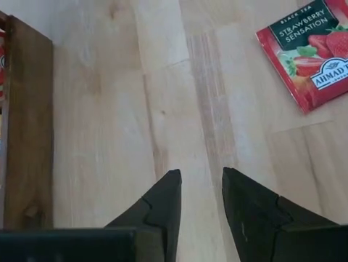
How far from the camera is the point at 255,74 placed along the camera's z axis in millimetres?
188

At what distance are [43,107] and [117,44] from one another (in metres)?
0.100

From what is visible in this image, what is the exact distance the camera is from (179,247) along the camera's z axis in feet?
0.611

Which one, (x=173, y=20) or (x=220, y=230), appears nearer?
(x=220, y=230)

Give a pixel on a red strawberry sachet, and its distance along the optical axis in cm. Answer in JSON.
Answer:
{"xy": [324, 47], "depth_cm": 16.8}

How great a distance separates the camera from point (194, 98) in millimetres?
202

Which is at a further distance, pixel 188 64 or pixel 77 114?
pixel 77 114

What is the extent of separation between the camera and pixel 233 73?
194mm

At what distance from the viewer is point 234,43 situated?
0.198 metres

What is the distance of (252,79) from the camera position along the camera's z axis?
188mm

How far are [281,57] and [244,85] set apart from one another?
3.3cm

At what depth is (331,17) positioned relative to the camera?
171 mm

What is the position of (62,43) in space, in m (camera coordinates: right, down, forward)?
(-0.126, -0.098, 0.267)

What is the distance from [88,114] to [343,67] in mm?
220

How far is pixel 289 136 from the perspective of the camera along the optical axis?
0.172 m

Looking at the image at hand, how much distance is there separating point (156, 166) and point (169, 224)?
0.137 metres

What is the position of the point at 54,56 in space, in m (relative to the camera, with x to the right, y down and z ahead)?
(-0.135, -0.084, 0.267)

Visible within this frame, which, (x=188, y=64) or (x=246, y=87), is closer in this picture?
(x=246, y=87)
